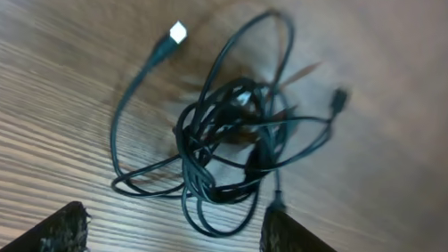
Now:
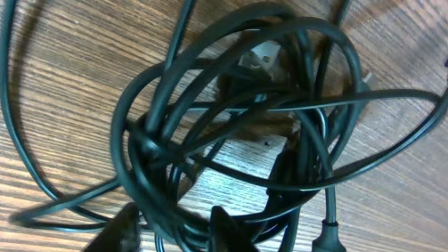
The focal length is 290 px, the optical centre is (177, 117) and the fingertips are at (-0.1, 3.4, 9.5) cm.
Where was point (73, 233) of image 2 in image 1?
[130, 198]
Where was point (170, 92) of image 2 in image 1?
[202, 115]
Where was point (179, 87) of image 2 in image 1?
[206, 113]
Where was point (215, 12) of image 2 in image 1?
[223, 80]
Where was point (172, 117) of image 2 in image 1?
[202, 128]
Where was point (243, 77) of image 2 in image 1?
[231, 110]
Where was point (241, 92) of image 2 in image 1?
[232, 116]
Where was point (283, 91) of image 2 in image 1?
[251, 117]
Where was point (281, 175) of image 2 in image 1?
[251, 163]
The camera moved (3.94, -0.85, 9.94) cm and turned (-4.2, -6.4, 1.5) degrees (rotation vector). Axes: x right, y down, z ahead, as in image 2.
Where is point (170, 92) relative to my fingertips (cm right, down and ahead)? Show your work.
In image 1: (202, 115)
Lens distortion: small
With the camera's turn undone = (202, 115) rotated by (4.2, 6.4, -1.5) degrees = (235, 92)
Parallax in x = 235 - 170 = 65 px
Pixels from centre = 235 - 177 = 58 px
Depth = (focal length * move right - pixels from centre * move ahead) / parallax = (290 * 3.94 - 58 * 9.94) / 65 = (1142.6 - 576.52) / 65 = 566.08 / 65 = 8.7 cm
Right of the camera = (x - centre x) * depth / focal length = (170 - 177) * 8.7 / 290 = -0.2 cm
Down from the camera = (y - centre y) * depth / focal length = (92 - 117) * 8.7 / 290 = -0.7 cm
From the fingertips = (right, down, depth) - fingertips = (-0.2, -0.7, 8.7) - (-0.1, 3.4, 9.5) = (-0.1, -4.1, -0.8) cm
Would the fingertips close on that exact spot? no
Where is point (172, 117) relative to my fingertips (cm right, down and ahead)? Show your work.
In image 1: (202, 128)
Lens distortion: small
With the camera's turn undone = (202, 128) rotated by (4.2, 6.4, -1.5) degrees = (235, 106)
Parallax in x = 235 - 172 = 63 px
Pixels from centre = 235 - 177 = 58 px
Depth = (focal length * move right - pixels from centre * move ahead) / parallax = (290 * 3.94 - 58 * 9.94) / 63 = (1142.6 - 576.52) / 63 = 566.08 / 63 = 9.0 cm
Right of the camera = (x - centre x) * depth / focal length = (172 - 177) * 9.0 / 290 = -0.2 cm
Down from the camera = (y - centre y) * depth / focal length = (117 - 117) * 9.0 / 290 = 0.0 cm
From the fingertips = (right, down, depth) - fingertips = (-0.2, 0.0, 9.0) - (-0.1, 3.4, 9.5) = (-0.1, -3.4, -0.5) cm
Would the fingertips close on that exact spot? no
